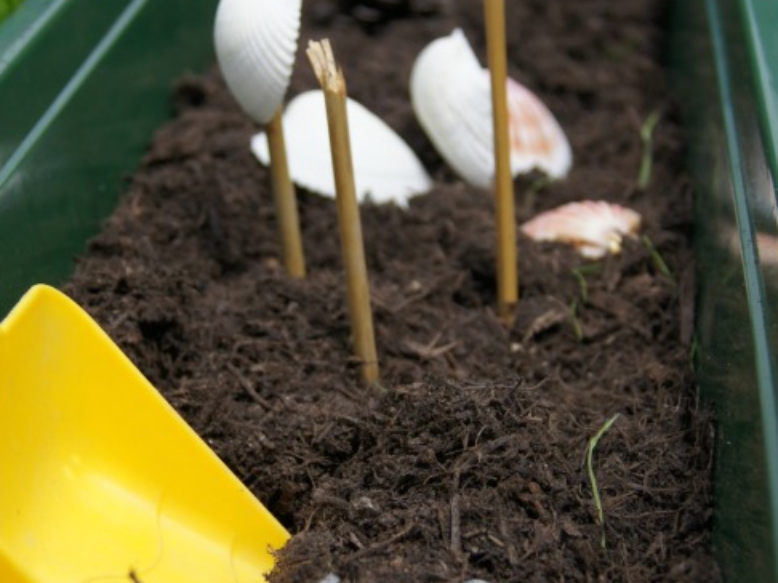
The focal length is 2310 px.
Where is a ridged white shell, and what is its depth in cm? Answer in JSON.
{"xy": [365, 146], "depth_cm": 63.1}
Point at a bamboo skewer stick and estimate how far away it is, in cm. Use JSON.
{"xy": [500, 125], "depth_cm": 55.5}
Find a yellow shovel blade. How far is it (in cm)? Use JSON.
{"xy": [77, 518], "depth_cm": 48.5}
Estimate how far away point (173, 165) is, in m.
0.626
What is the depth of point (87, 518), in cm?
48.6
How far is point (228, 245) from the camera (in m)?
0.605
